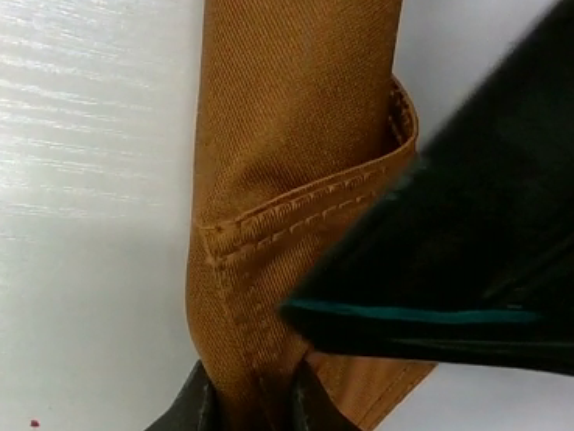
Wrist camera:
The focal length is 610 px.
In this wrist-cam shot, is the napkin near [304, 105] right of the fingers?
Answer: yep
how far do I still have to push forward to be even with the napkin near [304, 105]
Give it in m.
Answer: 0.02 metres
